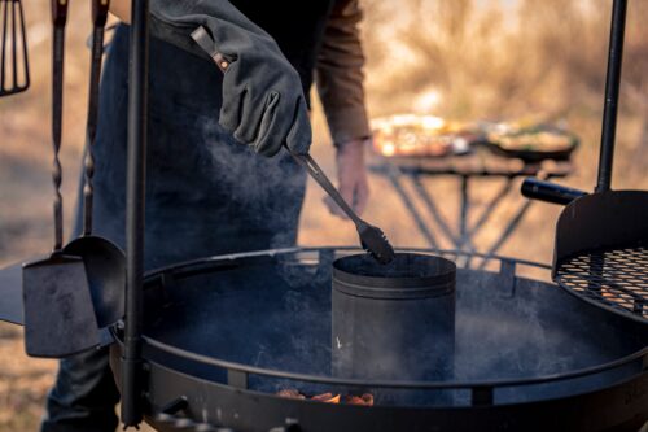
Operator: is pixel [215, 39] more distant from the lens than pixel [192, 274]
Robot: No
Operator: Pixel [81, 299] is how far from the camera? Use feet. Answer in a sentence.
Robot: The estimated depth of pixel [81, 299] from the camera is 6.2 feet.
Operator: how far away is pixel [174, 300] from the camera in this shot
Use feet. Answer in a sentence.
Robot: The depth of pixel [174, 300] is 7.4 feet.
Operator: how far apart pixel [192, 274] and the background table near [465, 179]
Use feet. Answer in a sentence.
Robot: The 3D distance between pixel [192, 274] and the background table near [465, 179] comes to 5.2 feet.
Operator: how far away is the background table near [465, 179] from the camera in this shot
Use feet. Answer in a sentence.
Robot: The background table near [465, 179] has a depth from the camera of 12.1 feet.
